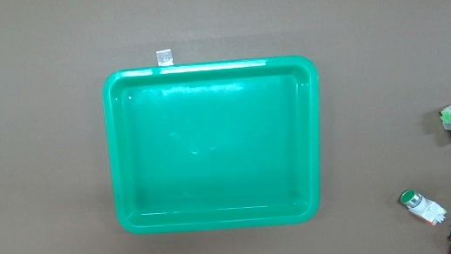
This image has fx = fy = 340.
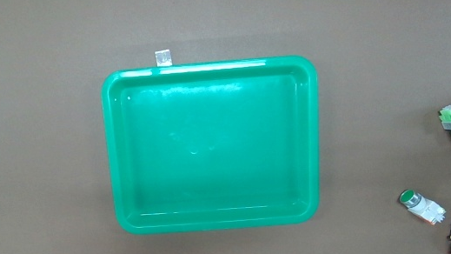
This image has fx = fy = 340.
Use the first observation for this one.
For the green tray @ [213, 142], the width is 33.4 cm.
